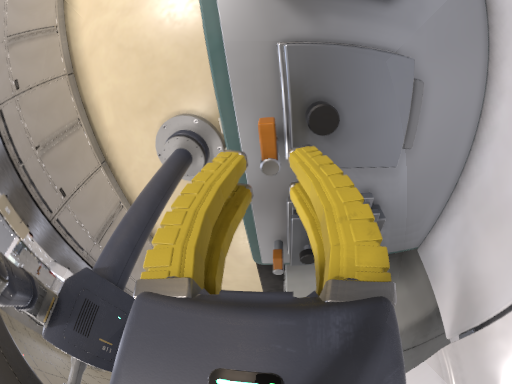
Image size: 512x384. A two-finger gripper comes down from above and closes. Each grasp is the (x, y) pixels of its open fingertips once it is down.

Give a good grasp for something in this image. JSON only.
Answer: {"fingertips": [[297, 129], [340, 96]]}

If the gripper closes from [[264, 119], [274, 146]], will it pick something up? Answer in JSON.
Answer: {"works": false, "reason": "too_narrow"}

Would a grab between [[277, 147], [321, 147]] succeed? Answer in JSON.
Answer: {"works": false, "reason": "finger_hits_object"}

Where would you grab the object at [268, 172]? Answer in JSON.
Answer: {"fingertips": [[250, 138], [289, 134]]}

